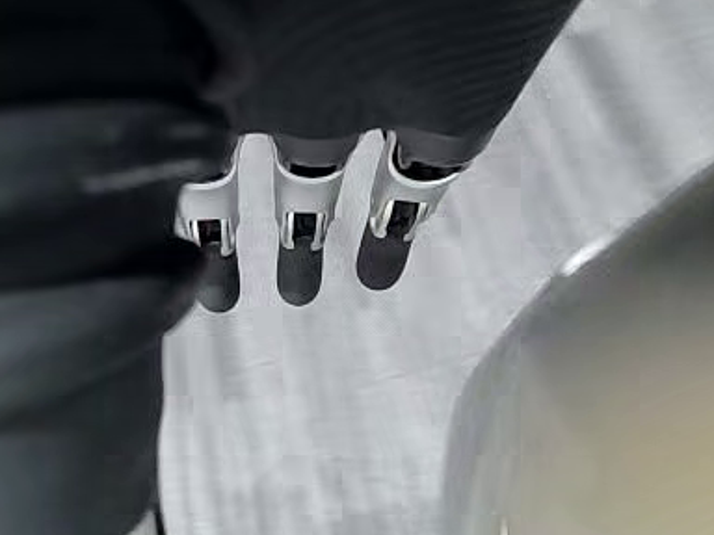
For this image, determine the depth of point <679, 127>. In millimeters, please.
632 mm or so.

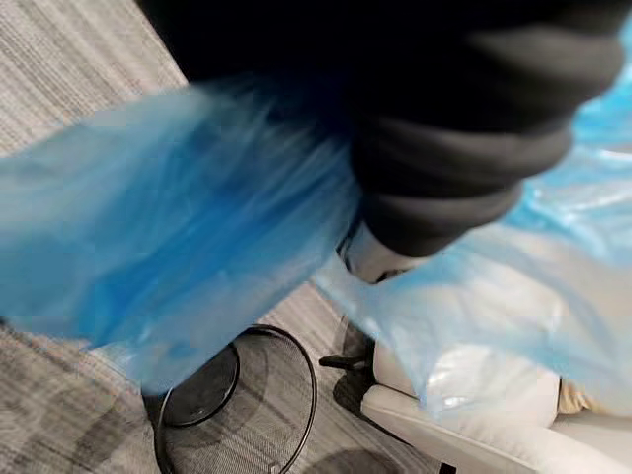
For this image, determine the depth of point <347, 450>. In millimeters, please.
816 mm or so.

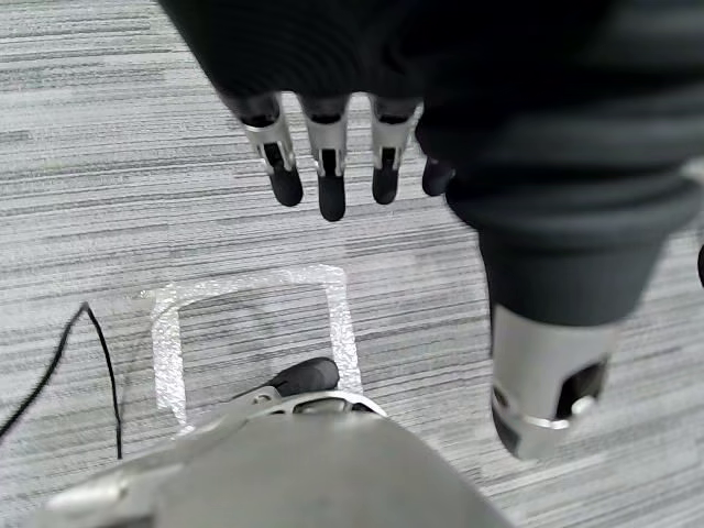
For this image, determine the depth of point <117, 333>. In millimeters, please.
505 mm or so.

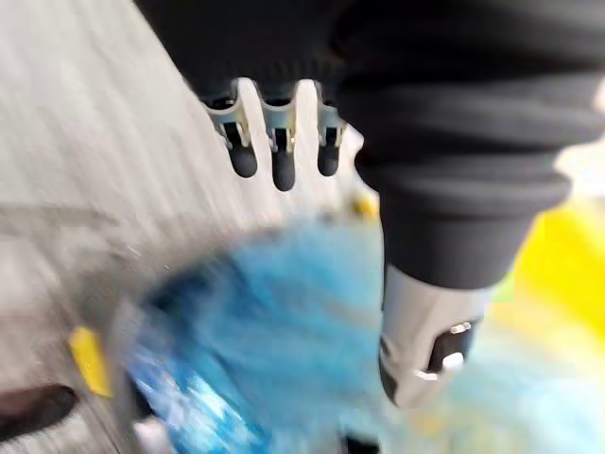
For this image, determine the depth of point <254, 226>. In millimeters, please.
697 mm or so.

